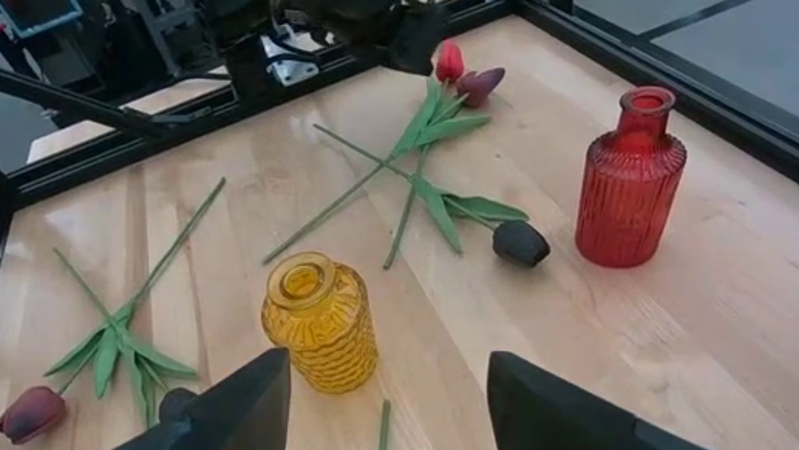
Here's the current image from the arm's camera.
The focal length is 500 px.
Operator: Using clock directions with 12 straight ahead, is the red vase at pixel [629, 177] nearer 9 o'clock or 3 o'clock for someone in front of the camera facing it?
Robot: 9 o'clock
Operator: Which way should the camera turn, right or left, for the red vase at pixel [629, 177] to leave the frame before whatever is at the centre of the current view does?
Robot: left
